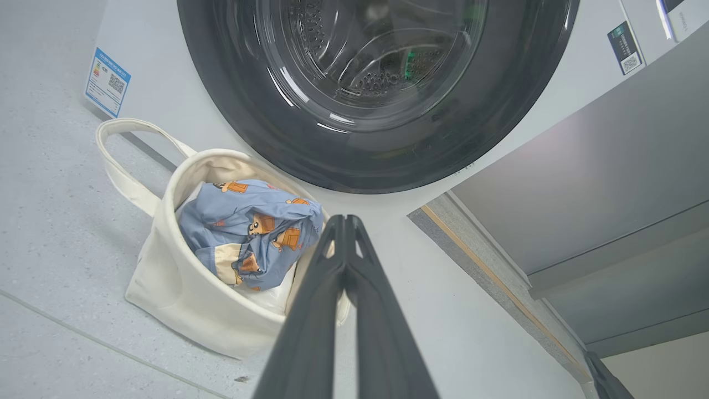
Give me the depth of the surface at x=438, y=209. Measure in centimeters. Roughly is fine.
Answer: 127 cm
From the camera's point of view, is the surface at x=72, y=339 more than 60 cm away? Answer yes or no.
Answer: no
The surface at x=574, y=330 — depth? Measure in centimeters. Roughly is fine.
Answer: 196 cm
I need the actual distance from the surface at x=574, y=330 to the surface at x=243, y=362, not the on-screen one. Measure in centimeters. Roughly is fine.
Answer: 248 cm
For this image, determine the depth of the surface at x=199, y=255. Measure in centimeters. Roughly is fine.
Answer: 38 cm
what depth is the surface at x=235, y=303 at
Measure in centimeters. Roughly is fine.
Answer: 31 cm
